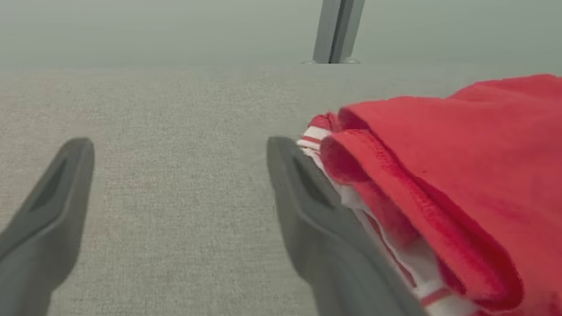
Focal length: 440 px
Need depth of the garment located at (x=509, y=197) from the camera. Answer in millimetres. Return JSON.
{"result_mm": 223}
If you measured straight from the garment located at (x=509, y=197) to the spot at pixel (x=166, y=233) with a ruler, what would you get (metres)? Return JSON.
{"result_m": 0.161}
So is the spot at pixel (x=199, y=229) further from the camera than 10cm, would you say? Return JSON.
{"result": true}
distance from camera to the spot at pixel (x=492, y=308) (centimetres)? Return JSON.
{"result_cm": 18.4}
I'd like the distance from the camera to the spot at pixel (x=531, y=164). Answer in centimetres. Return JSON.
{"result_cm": 24.4}
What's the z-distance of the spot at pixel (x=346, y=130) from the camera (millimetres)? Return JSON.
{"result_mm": 259}
